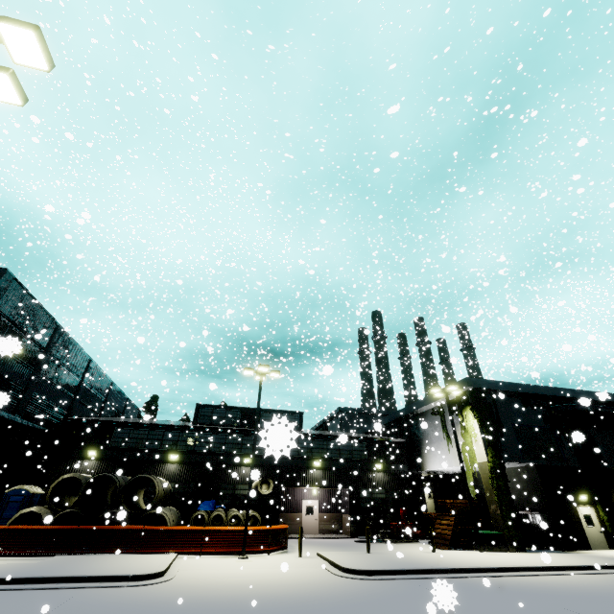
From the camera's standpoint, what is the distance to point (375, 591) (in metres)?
11.0

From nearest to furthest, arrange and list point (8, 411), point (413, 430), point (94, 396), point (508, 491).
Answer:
point (508, 491), point (8, 411), point (413, 430), point (94, 396)

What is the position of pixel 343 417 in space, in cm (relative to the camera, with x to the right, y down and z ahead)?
(612, 1835, 5084)

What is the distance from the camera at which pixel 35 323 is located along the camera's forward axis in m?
24.1

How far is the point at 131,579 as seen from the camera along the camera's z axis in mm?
11148

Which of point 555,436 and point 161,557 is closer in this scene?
point 161,557

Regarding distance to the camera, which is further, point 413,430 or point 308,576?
point 413,430

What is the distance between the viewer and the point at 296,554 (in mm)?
17281

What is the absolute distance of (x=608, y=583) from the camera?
12828mm

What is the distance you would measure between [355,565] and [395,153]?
16.7m

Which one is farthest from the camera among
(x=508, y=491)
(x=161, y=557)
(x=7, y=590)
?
(x=508, y=491)

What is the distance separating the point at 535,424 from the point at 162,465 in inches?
1174

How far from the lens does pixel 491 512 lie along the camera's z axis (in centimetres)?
2022

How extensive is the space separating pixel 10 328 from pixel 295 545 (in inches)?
978

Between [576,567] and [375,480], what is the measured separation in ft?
49.1

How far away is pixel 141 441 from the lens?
25328 mm

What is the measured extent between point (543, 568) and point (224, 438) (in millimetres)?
22192

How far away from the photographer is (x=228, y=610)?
28.7ft

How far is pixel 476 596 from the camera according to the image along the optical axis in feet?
35.0

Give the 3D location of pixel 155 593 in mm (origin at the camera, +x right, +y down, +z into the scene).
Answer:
(-5006, 9488, 10172)

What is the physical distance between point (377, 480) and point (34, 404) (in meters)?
30.0

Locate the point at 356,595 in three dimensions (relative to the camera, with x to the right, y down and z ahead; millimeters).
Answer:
(1681, 9809, 10445)
